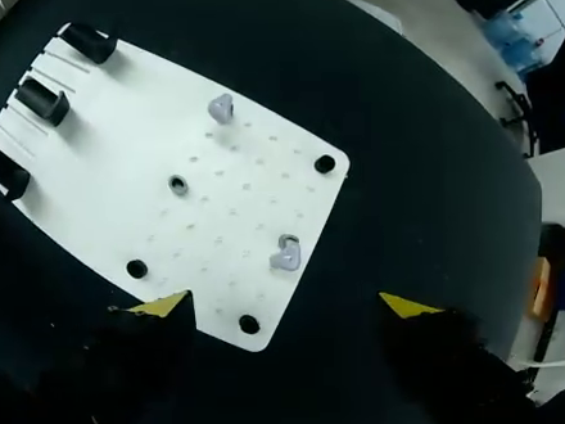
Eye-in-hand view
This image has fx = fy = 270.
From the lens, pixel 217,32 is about 0.191 m away.
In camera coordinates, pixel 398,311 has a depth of 0.083 m.
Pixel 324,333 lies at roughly 0.191 m from the camera.
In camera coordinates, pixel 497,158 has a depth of 0.268 m.
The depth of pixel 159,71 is 0.170 m.
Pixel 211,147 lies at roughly 0.176 m from the camera.
